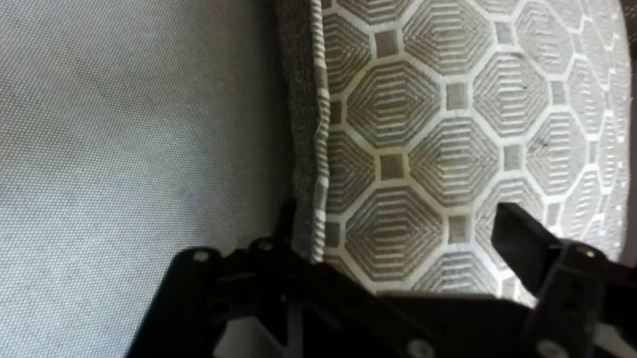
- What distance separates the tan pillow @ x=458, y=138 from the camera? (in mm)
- approx. 174 mm
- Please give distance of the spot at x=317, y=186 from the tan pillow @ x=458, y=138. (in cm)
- approx. 7.1 cm
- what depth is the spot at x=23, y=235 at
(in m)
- approx. 0.167 m
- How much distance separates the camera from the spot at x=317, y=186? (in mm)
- approx. 171 mm
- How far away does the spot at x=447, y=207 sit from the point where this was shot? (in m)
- approx. 0.169 m
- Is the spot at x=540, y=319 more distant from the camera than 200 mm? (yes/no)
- no
